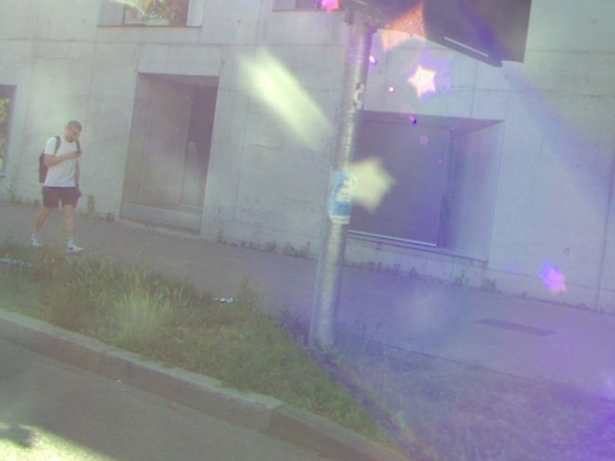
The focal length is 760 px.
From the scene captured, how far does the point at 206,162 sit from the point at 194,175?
1.88 ft

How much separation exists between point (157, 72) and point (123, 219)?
3.03 meters

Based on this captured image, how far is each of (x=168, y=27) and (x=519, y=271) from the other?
9853mm

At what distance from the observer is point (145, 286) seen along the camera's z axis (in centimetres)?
784

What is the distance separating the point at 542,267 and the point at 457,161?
2428 millimetres

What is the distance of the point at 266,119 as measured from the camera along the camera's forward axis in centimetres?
1445

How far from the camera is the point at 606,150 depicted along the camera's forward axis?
10219 mm

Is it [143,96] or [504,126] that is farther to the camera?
[143,96]

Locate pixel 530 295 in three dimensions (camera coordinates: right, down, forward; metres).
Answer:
(3.28, 0.93, 10.92)

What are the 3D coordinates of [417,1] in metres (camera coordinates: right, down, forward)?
(0.86, -1.73, 5.83)

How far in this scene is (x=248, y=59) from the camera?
48.5 feet

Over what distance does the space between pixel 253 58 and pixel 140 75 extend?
10.8ft

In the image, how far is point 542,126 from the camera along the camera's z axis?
1086 cm

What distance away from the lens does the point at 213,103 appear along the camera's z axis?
18.6 m

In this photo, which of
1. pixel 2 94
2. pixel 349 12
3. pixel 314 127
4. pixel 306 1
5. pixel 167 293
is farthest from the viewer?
pixel 2 94

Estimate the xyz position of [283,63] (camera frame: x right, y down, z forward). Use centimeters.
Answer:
(-41, -296, 1419)

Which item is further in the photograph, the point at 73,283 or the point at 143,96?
the point at 143,96

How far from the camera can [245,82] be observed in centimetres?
1481

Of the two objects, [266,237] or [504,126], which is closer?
[504,126]

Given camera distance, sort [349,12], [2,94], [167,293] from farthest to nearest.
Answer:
[2,94] → [167,293] → [349,12]

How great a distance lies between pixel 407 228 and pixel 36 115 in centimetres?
1038

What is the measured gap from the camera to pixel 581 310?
10.3m

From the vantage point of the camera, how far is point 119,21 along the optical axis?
18005 mm
